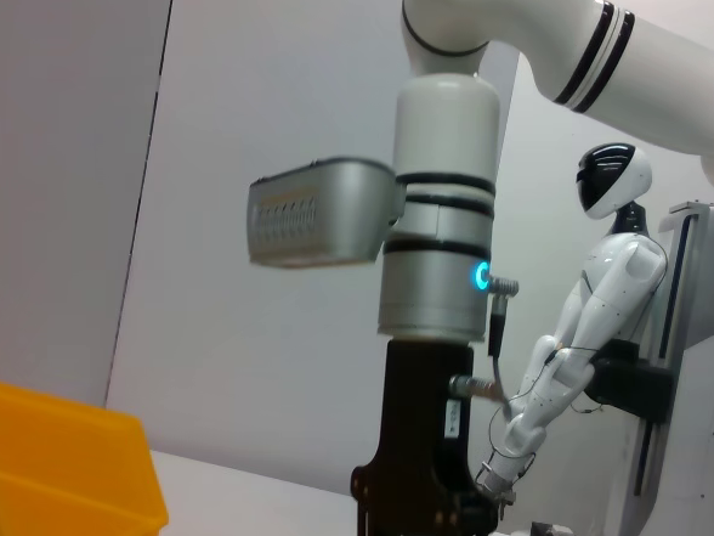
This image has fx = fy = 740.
the point at (595, 283) depth (from camera) ... 1.92 meters
extra depth of the point at (604, 460) over the point at (345, 440) ... 1.64 meters
d_depth(the point at (519, 336), the point at (588, 360)) ... 0.72 meters
the point at (114, 268) or the point at (39, 55) farther away ... The point at (114, 268)
